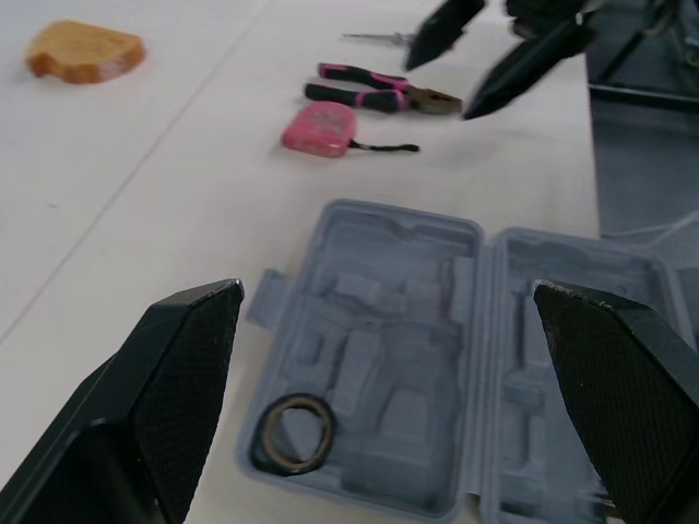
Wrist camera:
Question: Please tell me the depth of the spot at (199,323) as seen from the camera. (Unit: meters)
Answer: 0.075 m

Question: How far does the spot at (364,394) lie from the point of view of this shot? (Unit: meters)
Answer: 0.250 m

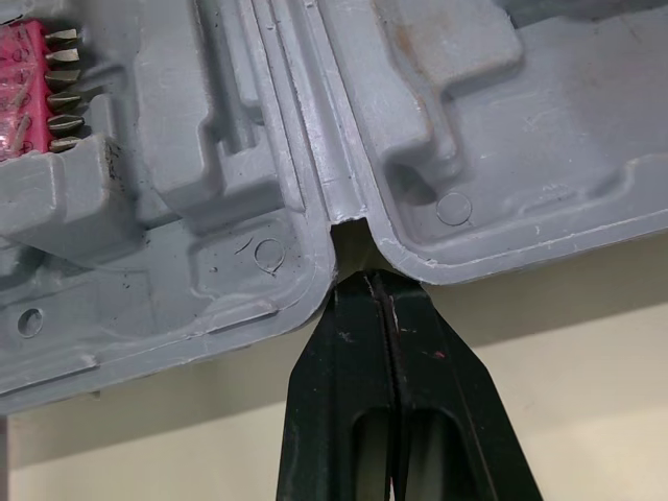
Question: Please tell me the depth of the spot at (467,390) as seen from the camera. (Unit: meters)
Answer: 0.060 m

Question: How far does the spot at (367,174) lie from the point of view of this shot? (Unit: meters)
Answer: 0.091 m

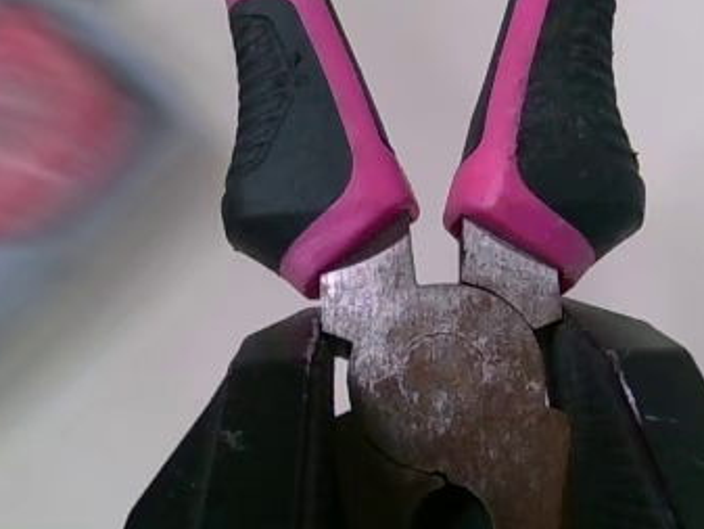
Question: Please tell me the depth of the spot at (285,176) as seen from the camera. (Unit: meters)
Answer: 0.088 m

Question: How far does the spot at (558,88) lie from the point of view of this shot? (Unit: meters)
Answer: 0.089 m

